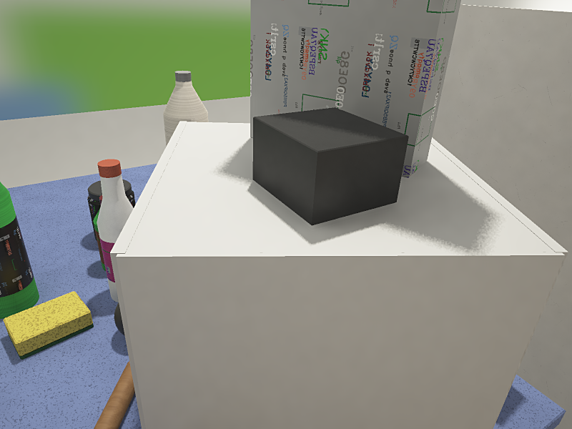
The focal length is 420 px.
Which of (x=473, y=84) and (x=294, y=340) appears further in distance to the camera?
(x=473, y=84)

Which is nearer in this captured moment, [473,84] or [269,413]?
[269,413]

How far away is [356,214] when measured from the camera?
34.4 centimetres

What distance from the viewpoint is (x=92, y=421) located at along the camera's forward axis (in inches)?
19.78

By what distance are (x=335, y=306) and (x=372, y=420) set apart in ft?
0.45

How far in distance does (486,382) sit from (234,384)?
21.4 cm

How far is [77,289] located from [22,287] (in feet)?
0.28

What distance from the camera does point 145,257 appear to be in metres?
0.28

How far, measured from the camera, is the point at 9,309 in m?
0.64

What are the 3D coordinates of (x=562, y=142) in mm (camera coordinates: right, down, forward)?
(504, -131, 774)

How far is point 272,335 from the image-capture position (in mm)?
319

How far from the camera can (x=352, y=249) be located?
0.976ft

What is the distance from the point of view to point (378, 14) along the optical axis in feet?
1.23

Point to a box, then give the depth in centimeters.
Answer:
(327, 162), 30.5 centimeters

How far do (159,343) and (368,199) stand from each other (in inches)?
7.73

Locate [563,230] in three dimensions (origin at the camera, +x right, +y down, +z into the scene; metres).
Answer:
(0.527, 0.031, 0.808)

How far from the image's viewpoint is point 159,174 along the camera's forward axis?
0.40 m

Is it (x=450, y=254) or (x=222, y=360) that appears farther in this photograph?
(x=222, y=360)

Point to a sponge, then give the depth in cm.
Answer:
(48, 324), 59.5 cm
